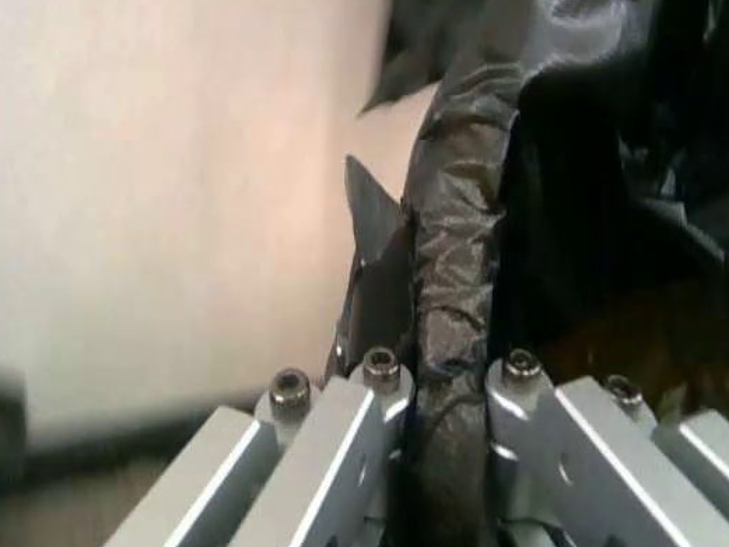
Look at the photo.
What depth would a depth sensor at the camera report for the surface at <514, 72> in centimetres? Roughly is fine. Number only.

11

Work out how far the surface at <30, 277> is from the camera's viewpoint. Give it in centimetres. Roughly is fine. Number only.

26

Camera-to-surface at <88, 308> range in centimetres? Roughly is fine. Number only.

28

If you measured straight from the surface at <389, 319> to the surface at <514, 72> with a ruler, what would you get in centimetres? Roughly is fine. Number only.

6

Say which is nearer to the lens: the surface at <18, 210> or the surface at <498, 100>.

surface at <498, 100>

